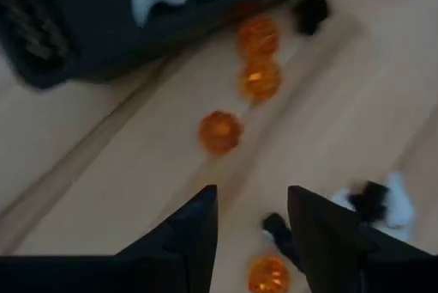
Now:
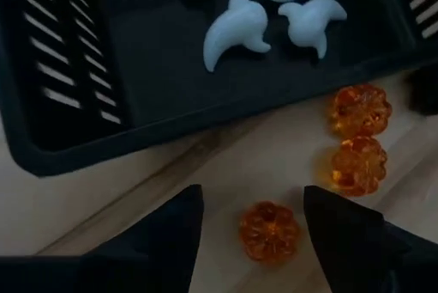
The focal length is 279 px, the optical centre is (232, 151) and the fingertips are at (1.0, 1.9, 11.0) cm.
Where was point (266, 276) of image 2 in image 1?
[215, 162]
